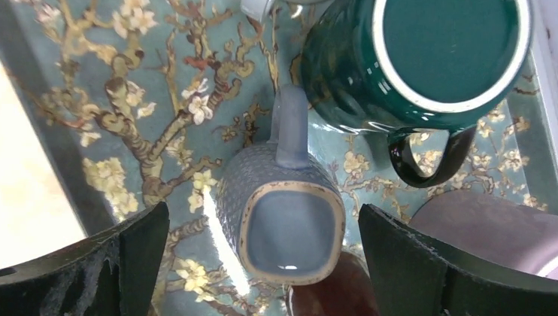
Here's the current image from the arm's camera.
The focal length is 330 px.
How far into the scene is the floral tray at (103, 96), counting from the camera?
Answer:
19.9 cm
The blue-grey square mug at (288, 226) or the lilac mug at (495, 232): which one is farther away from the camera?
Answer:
the lilac mug
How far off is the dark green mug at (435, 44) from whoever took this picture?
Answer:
13.5 cm
